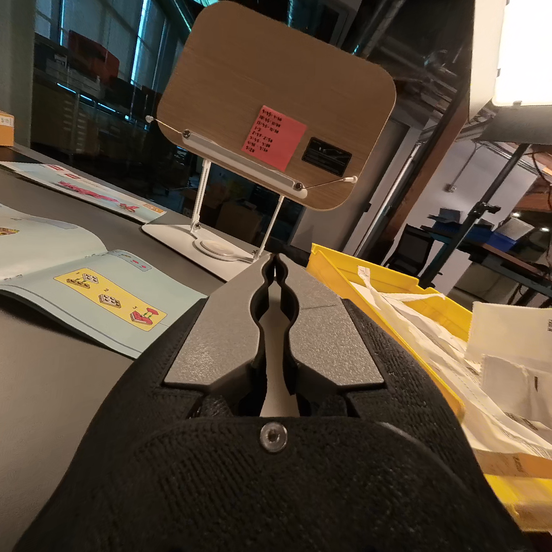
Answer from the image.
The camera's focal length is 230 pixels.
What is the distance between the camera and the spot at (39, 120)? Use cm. 267.8 centimeters
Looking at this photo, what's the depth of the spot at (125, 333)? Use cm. 19.1 centimeters
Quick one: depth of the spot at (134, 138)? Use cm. 363.3 centimeters
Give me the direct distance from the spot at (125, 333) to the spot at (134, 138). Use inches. 181.0 inches
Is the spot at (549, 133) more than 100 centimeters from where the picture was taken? No
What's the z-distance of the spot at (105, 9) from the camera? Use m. 3.240 meters
